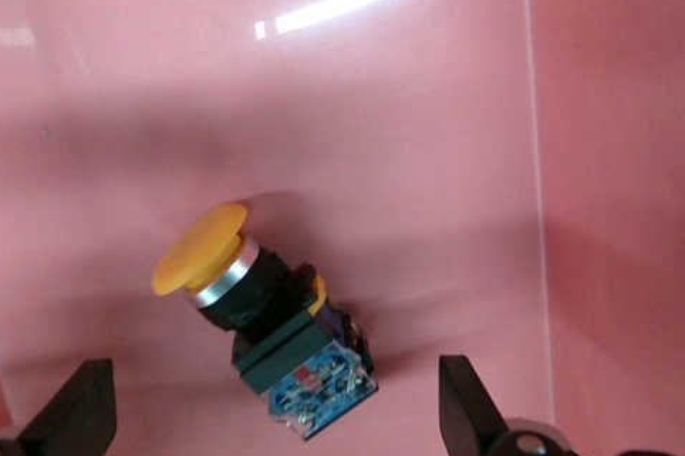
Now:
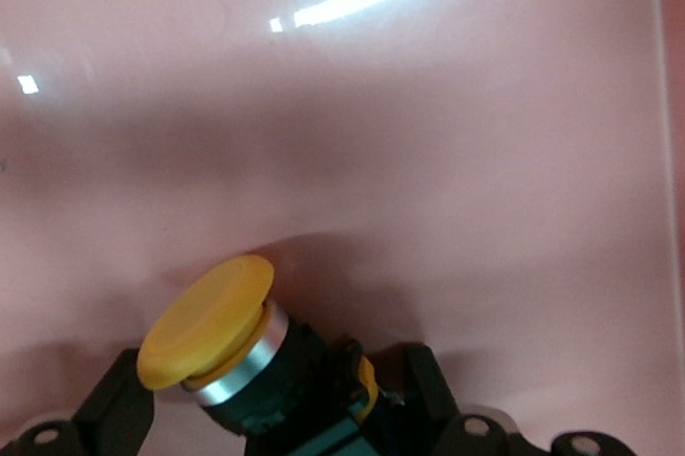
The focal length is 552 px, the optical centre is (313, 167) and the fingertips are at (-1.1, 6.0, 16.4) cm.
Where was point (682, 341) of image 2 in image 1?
[545, 289]
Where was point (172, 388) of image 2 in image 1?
[176, 294]
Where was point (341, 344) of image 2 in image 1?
[301, 269]
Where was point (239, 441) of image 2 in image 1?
[227, 341]
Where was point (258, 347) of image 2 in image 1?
[236, 264]
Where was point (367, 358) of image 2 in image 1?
[319, 276]
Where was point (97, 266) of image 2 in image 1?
[120, 226]
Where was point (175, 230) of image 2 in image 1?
[178, 193]
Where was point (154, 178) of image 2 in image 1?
[163, 153]
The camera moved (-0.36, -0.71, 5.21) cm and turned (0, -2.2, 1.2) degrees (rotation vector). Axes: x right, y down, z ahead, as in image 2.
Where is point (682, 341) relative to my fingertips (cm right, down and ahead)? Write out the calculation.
In image 1: (545, 289)
Lens distortion: small
Corrected for the turn = (545, 289) rotated by (0, 2.2, -1.2) degrees = (573, 286)
Shift in x = 573 - 682 = -109 px
Pixels from centre = 573 - 313 = 260 px
Depth = (focal length × move right - pixels from centre × move ahead) / shift = (552 × (-0.36) - 260 × 5.21) / (-109) = (-198.72 - 1354.6) / (-109) = -1553.32 / (-109) = 14.3 cm
Right of the camera ≈ 9.7 cm
Down from the camera ≈ 4.6 cm
From the fingertips = (right, down, depth) - fingertips = (9.7, 4.6, 14.3) - (-1.1, 6.0, 16.4) = (10.8, -1.4, -2.1) cm
Between the fingers? no
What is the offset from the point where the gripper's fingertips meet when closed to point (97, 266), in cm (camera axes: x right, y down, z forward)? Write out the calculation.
In image 1: (120, 226)
Lens distortion: small
Corrected for the turn = (120, 226) rotated by (0, 2.2, -1.2) degrees = (145, 229)
Shift in x = 145 - 97 = 48 px
Pixels from centre = 145 - 313 = -168 px
Depth = (focal length × move right - pixels from centre × move ahead) / shift = (552 × (-0.36) - (-168) × 5.21) / 48 = (-198.72 - (-875.28)) / 48 = 676.56 / 48 = 14.1 cm
Right of the camera = (x - centre x) × depth / focal length = (97 - 313) × 14.1 / 552 = -5.5 cm
Down from the camera = (y - centre y) × depth / focal length = (266 - 167) × 14.1 / 552 = 2.5 cm
From the fingertips = (right, down, depth) - fingertips = (-5.5, 2.5, 14.1) - (-1.1, 6.0, 16.4) = (-4.4, -3.5, -2.3) cm
Between the fingers? no
